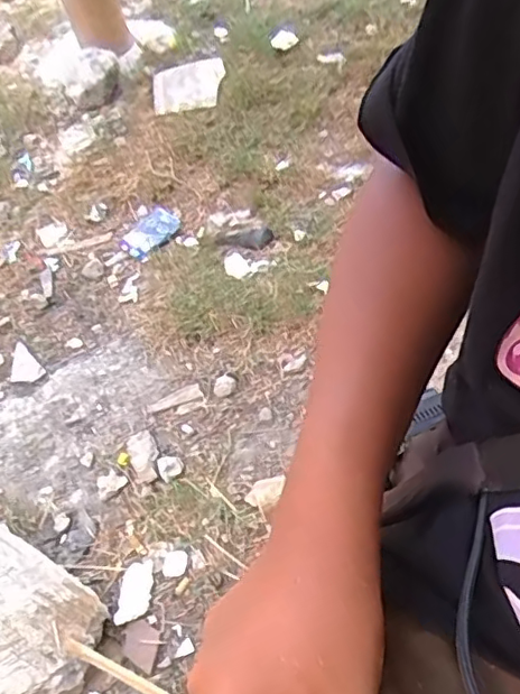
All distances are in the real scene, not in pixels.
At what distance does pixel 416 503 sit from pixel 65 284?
914 millimetres

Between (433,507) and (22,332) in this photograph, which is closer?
(433,507)

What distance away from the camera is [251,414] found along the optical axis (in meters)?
0.881

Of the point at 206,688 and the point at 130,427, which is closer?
the point at 206,688

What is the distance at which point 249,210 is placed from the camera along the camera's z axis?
1159mm

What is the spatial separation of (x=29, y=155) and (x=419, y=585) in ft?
4.107

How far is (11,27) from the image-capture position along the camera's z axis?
63.89 inches

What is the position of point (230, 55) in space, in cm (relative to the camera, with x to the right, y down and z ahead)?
(-5.7, -58.2, 143.4)

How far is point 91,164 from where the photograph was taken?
1.287m

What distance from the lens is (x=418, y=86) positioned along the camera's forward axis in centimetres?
28.4

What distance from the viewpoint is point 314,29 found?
1.456 metres

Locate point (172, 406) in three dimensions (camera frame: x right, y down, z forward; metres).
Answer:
(-0.125, 0.089, 0.907)

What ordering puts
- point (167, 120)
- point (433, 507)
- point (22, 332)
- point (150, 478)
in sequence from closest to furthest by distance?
point (433, 507) → point (150, 478) → point (22, 332) → point (167, 120)

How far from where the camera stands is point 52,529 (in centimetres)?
81.1

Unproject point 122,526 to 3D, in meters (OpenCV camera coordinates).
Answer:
(-0.178, 0.234, 0.796)

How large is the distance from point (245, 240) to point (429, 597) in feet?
2.886

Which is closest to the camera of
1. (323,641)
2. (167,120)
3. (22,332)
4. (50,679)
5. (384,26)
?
(323,641)

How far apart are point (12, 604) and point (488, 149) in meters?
0.663

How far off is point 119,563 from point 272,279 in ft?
1.639

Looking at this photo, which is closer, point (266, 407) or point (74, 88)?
point (266, 407)

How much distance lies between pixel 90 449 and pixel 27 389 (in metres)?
0.161

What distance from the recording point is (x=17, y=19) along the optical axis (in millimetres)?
1675

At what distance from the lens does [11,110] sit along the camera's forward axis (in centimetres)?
144.9
